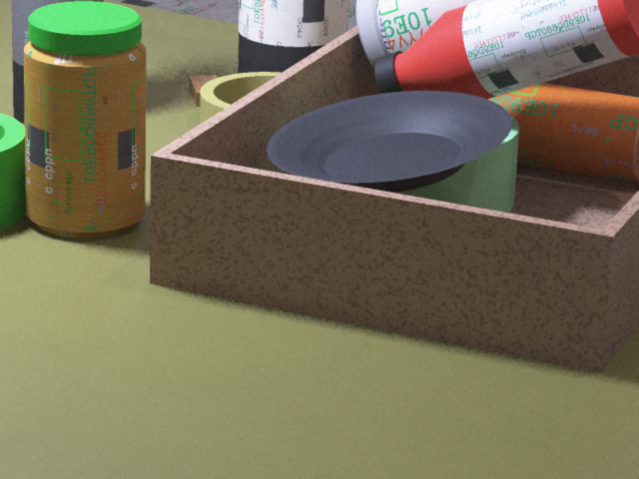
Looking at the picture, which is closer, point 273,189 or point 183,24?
point 273,189

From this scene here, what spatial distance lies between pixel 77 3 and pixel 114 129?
0.275ft

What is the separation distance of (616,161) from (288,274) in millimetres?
283

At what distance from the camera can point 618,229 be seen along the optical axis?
1.20 metres

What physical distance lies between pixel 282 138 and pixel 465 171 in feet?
0.36

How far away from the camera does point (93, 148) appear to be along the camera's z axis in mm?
1345

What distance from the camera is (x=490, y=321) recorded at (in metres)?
1.23

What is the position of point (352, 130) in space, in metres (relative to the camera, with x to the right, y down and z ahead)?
(0.020, -0.064, 1.387)

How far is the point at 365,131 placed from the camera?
138.8 cm

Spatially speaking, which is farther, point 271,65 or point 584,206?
point 271,65

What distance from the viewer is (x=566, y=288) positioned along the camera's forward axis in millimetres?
1209

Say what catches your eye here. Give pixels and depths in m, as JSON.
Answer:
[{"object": "bottle", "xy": [512, 46], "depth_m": 1.388}, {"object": "jar", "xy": [85, 119], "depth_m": 1.338}]

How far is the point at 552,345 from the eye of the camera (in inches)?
48.12

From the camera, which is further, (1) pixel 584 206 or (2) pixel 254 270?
(1) pixel 584 206

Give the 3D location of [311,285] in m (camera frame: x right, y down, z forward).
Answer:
(-0.005, 0.025, 1.268)

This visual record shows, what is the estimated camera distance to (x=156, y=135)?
1.55 m

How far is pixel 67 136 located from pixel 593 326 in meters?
0.33

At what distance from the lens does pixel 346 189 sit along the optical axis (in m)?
1.24
